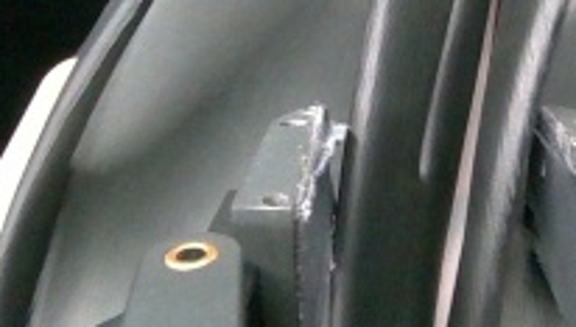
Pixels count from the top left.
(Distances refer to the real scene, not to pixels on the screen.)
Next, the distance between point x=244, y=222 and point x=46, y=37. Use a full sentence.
Taking depth into account, point x=244, y=222 and point x=46, y=37 are 57 inches apart.

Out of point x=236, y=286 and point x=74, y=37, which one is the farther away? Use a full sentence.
Of point x=236, y=286 and point x=74, y=37, the camera is farther from point x=74, y=37.

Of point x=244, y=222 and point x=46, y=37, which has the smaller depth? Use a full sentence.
Between point x=46, y=37 and point x=244, y=222, the nearer to the camera turns out to be point x=244, y=222.

